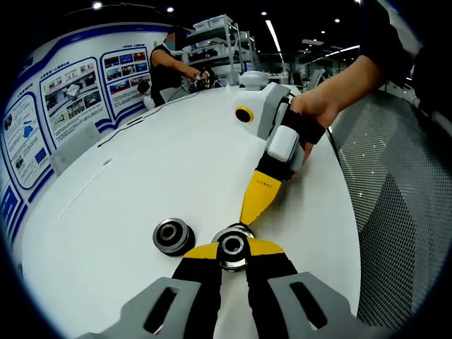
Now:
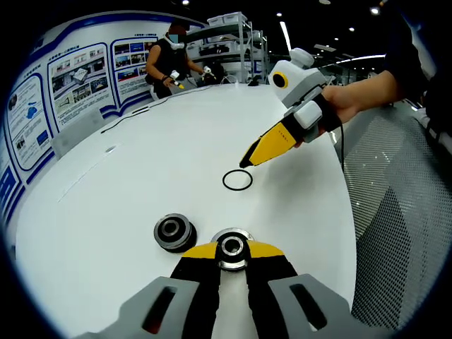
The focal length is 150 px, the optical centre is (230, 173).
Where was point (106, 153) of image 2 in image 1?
[103, 166]
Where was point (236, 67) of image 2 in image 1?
[227, 70]
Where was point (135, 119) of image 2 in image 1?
[130, 130]
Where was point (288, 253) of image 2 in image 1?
[288, 250]
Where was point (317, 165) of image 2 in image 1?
[312, 159]
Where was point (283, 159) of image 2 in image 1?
hidden
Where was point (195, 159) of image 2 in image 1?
[190, 165]
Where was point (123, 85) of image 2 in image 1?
[116, 98]
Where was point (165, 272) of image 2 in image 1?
[166, 273]
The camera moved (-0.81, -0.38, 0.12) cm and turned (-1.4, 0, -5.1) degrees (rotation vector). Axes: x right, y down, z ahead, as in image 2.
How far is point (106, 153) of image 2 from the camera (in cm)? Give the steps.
In image 1: (103, 166)
Lens distortion: too large to triangulate
Estimated depth ≈ 33.7 cm
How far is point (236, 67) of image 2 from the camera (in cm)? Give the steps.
In image 1: (227, 70)
Lens distortion: too large to triangulate
Estimated depth ≈ 270.4 cm
